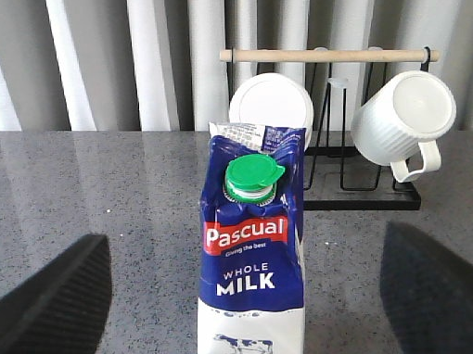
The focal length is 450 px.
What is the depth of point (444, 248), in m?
0.092
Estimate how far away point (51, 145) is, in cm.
65.9
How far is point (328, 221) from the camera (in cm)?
52.2
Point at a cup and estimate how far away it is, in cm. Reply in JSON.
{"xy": [401, 122], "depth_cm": 44.7}
